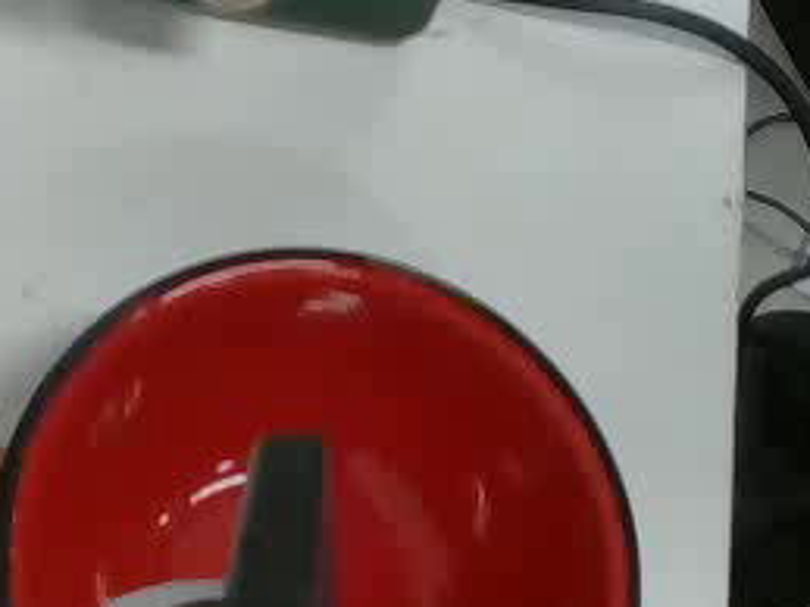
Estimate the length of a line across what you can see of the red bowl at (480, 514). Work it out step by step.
Real size ≈ 15.8 cm
Edges: (10, 452), (629, 521)
Apparent size = √((629 − 10)² + (521 − 452)²) = 623 px
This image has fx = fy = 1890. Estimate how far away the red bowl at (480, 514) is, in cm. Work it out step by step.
Depth = focal length × real size ÷ apparent size = 1890 × 15.8 ÷ 623 = 47.9 cm
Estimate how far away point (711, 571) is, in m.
0.55
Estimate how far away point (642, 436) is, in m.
0.56
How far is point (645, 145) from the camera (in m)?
0.60
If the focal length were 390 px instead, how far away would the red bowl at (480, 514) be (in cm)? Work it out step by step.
Depth = focal length × real size ÷ apparent size = 390 × 15.8 ÷ 623 = 9.9 cm
